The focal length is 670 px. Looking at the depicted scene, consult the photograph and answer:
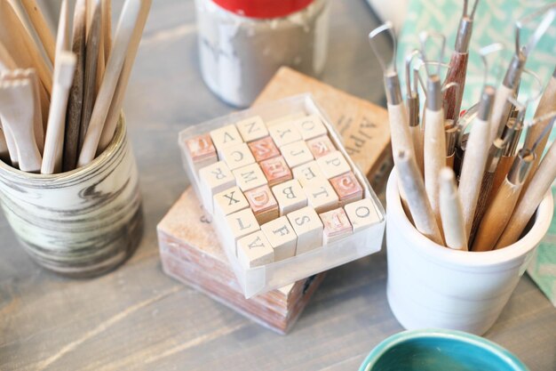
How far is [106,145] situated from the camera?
1.19ft

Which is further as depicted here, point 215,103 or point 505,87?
point 215,103

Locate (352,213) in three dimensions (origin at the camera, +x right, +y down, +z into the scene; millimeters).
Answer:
(41, 15, 374)

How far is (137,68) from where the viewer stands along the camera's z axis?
0.53m

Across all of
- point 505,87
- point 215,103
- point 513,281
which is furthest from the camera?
point 215,103

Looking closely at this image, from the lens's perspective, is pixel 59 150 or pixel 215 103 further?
pixel 215 103

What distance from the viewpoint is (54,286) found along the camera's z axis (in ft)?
1.38

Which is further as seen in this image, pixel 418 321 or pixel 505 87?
pixel 418 321

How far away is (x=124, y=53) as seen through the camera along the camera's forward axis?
32 centimetres

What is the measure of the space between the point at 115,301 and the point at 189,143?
108mm

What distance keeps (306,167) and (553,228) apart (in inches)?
6.5

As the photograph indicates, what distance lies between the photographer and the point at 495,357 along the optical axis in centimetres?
32

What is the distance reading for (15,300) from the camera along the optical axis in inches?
16.3

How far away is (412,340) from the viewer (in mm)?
325

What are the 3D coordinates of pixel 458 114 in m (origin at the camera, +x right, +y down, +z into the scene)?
(0.09, -0.04, 0.34)

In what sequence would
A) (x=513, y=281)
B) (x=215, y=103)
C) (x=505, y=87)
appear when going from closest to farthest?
(x=505, y=87), (x=513, y=281), (x=215, y=103)

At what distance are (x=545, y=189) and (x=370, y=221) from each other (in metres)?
0.09

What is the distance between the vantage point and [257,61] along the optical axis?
0.48 meters

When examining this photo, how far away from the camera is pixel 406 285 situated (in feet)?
1.22

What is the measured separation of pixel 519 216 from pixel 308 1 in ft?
0.70

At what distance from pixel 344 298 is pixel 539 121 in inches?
6.5

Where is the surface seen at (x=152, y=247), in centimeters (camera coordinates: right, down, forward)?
(-8, 4, 44)

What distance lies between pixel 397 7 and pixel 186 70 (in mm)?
175
